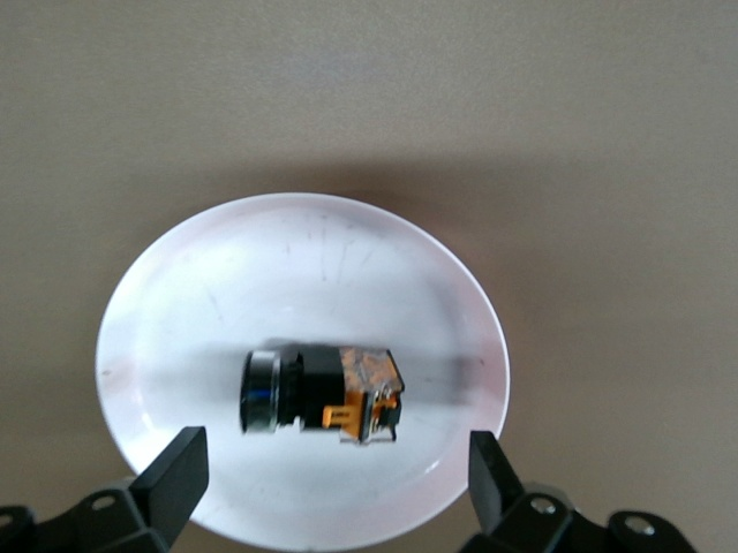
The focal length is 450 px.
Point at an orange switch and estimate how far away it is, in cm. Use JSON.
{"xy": [321, 392], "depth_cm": 18.4}
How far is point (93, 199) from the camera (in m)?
0.19
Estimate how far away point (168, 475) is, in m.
0.12
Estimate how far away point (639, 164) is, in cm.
19.1
